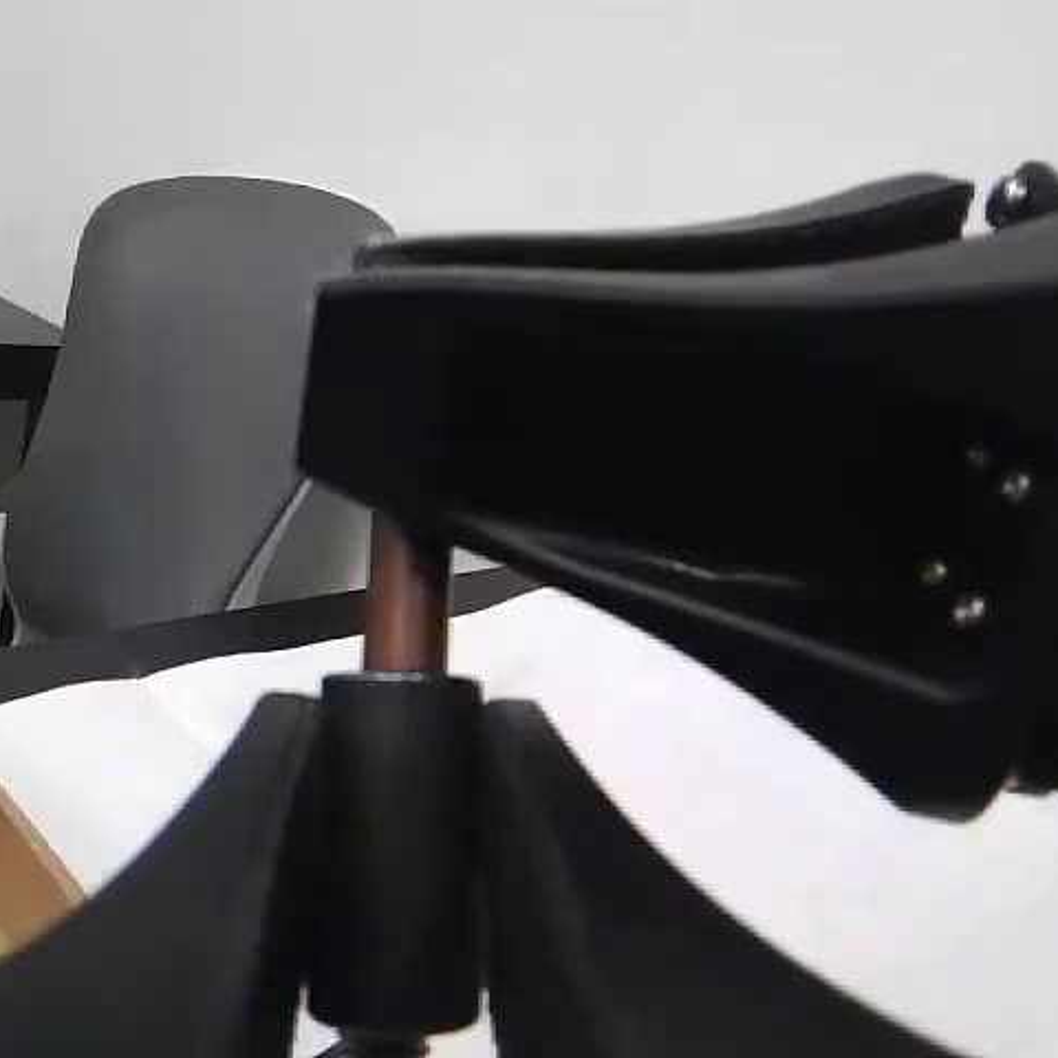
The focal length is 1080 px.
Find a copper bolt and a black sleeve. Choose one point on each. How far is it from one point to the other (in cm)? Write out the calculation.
Copper bolt: at (402, 594), depth ≈ 11.6 cm
Black sleeve: at (393, 803), depth ≈ 10.6 cm
Gap in the image plane ≈ 1.9 cm
Depth gap = 11.6 - 10.6 = 1.0 cm
Distance = sqrt(gap in the image plane^2 + depth gap^2) = sqrt(1.9^2 + 1.0^2) = 2.1 cm
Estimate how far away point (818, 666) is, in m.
0.098
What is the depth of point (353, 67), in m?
0.968
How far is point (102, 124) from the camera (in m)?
1.303
